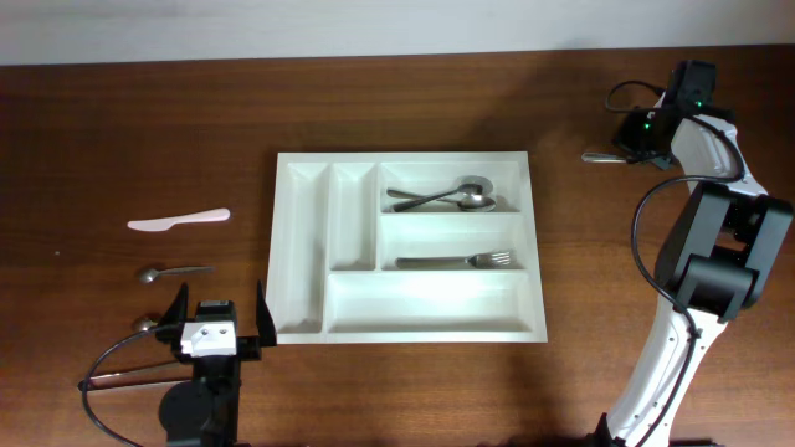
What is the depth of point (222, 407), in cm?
63.0
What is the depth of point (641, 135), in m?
0.901
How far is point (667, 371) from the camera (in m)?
0.639
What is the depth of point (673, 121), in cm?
76.1
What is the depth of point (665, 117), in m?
0.766
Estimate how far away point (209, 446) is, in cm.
60.4
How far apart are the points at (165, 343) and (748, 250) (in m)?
0.697
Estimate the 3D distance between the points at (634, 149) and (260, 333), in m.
0.653
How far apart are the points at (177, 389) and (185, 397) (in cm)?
1.4
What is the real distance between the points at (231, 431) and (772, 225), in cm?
62.8
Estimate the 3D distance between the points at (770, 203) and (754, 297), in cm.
9.9
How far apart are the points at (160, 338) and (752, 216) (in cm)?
69.4
